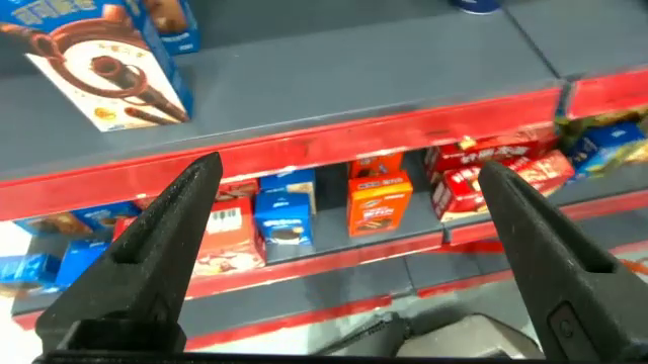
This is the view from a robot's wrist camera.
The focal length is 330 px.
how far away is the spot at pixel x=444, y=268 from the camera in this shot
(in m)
1.035m
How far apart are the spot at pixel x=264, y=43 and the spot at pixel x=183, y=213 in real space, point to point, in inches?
12.6in
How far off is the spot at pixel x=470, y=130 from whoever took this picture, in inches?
13.2in
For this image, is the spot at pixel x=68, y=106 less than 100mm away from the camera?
no
